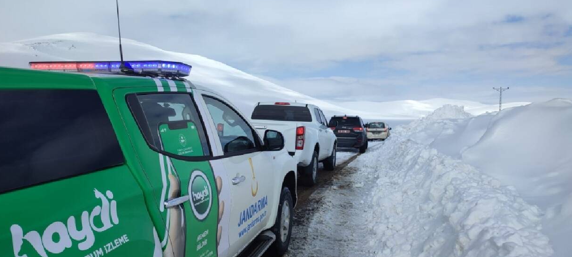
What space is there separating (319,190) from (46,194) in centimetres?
716

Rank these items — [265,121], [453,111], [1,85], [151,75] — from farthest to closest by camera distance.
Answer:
[453,111] > [265,121] > [151,75] > [1,85]

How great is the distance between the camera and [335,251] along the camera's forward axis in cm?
477

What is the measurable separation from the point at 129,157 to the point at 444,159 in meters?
5.76

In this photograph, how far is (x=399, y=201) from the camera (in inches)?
248

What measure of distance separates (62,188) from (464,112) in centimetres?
2298

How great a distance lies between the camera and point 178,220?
7.15 ft

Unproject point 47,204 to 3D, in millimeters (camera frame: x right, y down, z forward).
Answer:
(-972, 310, 1473)

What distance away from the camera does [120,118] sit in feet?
6.65

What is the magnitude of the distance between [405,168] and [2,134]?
7.92 m

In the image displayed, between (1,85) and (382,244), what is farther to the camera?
(382,244)

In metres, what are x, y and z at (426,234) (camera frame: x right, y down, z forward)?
(1.78, 1.35, 4.51)

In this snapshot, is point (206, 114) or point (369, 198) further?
point (369, 198)

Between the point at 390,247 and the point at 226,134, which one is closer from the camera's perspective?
the point at 226,134

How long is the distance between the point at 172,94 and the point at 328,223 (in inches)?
159

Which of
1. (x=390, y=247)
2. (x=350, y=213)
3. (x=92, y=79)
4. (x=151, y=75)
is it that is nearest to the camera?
(x=92, y=79)

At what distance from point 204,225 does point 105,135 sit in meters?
0.97

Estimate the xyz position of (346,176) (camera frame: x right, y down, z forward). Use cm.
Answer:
(173, 138, 1018)

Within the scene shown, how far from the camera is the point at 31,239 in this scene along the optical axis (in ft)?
4.47

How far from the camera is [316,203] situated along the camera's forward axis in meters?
7.12

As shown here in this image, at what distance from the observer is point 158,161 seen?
84.4 inches

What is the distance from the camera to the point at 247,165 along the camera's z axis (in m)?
3.39

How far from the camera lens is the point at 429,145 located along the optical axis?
360 inches
